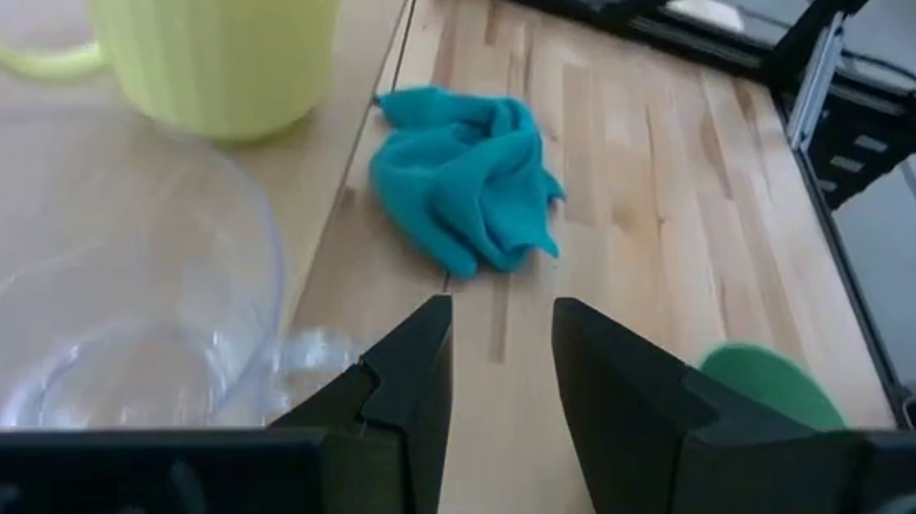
Q1. How far do I need to slide sideways to line up with the green cup? Measure in cm. Reply in plain English.
A1. Something like 13.2 centimetres right.

Q2. Distance-wise, which is closer to the fingertips: the handle or the teal cloth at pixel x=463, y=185? Reply in plain English.
A2. It's the handle.

Q3. What's the approach-axis offset to the green cup from the fingertips? Measure in cm. Reply in plain English.
A3. 12.6 centimetres more.

